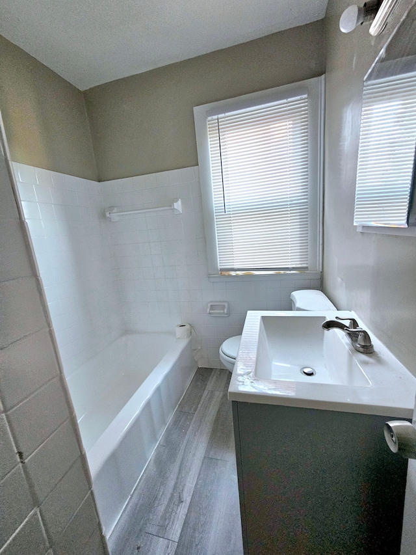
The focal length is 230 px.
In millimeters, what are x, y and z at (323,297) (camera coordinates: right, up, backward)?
(767, -130, -1517)

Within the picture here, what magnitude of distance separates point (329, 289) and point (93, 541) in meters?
1.61

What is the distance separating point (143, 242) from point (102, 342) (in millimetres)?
982

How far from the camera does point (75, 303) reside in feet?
5.94

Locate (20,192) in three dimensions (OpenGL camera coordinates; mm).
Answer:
(-1185, 538, -1442)

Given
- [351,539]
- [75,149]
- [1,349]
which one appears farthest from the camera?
[75,149]

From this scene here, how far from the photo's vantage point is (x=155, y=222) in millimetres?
2023

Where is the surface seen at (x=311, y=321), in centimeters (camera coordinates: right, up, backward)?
(50, -21, -110)

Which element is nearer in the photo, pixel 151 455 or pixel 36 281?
pixel 36 281

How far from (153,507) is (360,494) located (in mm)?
993

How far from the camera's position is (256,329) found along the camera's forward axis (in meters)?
1.02

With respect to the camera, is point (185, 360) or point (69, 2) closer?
point (69, 2)

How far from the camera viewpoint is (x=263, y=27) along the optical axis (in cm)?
149

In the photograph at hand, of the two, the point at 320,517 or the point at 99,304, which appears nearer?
the point at 320,517

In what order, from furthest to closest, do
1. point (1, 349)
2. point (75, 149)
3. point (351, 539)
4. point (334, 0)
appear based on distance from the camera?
point (75, 149), point (334, 0), point (351, 539), point (1, 349)

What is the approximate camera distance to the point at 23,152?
4.83 feet

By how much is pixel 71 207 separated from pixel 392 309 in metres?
2.09

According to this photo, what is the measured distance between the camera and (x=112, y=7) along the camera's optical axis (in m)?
1.30

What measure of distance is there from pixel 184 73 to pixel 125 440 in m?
2.47

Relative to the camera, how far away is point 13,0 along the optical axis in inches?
47.6

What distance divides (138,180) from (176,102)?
0.67 m

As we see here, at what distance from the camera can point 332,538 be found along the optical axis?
27.2 inches

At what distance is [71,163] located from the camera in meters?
1.83
